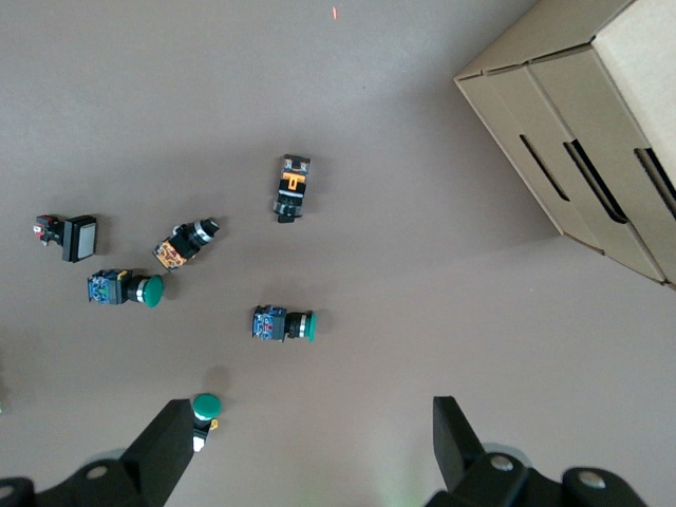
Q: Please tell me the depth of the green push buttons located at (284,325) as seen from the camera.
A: Around 0.519 m.
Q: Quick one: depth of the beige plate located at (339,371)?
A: I'd need a view that shows the beige plate, and this one doesn't.
